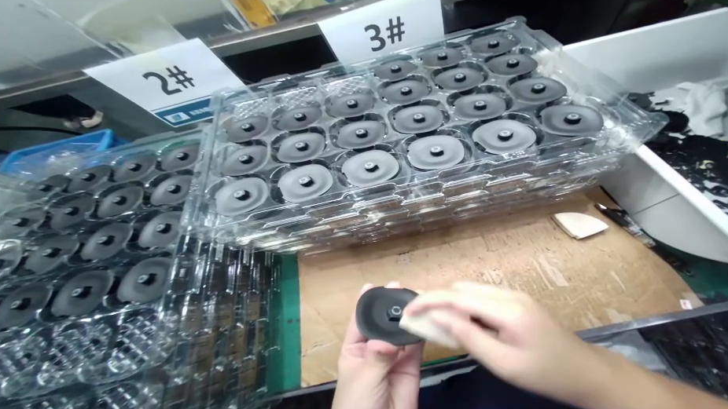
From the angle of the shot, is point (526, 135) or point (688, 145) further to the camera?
point (688, 145)

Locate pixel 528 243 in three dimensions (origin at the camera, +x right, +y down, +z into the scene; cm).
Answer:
(23.6, 7.4, 30.8)

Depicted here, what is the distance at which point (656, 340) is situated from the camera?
0.360m

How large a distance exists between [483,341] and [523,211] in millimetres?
279

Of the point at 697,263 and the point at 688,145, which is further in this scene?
the point at 688,145

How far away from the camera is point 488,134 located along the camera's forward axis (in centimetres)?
24.2

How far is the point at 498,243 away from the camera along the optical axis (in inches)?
12.72

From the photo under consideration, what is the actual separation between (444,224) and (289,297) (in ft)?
0.894

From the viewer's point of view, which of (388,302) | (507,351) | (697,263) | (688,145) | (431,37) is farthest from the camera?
(431,37)

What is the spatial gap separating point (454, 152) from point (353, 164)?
110mm

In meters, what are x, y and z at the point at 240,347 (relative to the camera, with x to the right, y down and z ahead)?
(-0.136, 0.217, 0.309)

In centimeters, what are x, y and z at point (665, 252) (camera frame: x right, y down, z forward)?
(38.8, 8.2, 23.9)

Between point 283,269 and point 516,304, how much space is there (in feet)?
1.184

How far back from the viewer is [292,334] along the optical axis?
1.195 feet

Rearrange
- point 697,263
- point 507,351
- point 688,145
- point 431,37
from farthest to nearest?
point 431,37, point 688,145, point 697,263, point 507,351

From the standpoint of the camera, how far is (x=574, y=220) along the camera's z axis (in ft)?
0.950

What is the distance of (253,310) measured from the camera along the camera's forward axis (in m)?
0.343

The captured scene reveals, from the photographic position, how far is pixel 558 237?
29.7 cm

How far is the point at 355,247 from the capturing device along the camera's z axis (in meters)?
0.394

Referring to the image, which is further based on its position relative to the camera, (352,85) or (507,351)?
(352,85)

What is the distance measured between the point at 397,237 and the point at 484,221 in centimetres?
13.8

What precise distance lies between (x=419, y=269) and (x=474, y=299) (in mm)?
205

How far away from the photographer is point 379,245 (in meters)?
0.383
